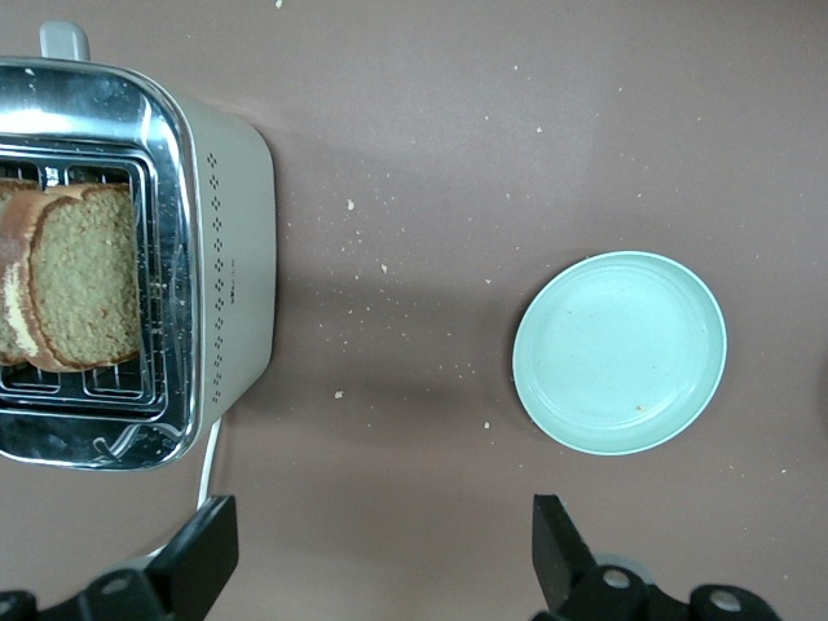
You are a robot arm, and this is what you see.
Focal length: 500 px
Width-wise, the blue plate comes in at 19.8 centimetres.
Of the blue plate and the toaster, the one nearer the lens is the toaster.
